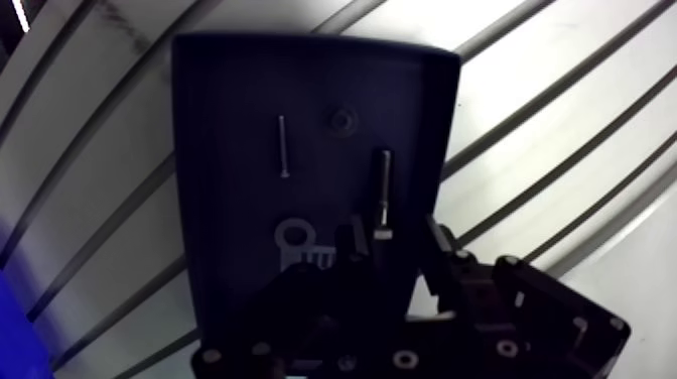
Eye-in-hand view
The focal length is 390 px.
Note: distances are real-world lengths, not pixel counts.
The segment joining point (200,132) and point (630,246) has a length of 314 millimeters.
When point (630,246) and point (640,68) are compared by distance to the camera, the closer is point (640,68).
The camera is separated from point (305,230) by 212 millimeters.
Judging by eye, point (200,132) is 186 millimeters from the camera.
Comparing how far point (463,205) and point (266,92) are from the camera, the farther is point (463,205).
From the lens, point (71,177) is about 203 millimeters away.
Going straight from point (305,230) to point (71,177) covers 150 millimeters.
